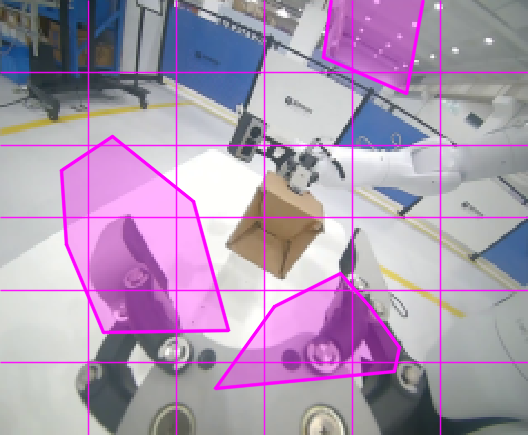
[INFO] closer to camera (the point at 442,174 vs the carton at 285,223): the carton at 285,223
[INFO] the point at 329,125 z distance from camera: 2.609 m
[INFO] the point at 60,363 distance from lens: 0.203 m
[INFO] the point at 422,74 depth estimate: 4.619 m
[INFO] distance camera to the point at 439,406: 0.329 m
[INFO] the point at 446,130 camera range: 4.135 m
